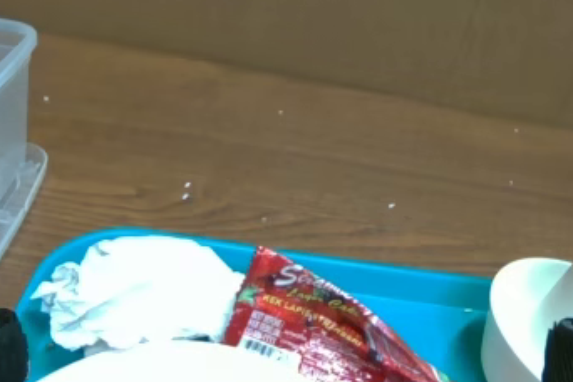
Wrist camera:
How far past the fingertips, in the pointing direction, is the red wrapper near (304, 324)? 14.2 centimeters
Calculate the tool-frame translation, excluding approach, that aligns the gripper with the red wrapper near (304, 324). right 0.9 centimeters and down 13.4 centimeters
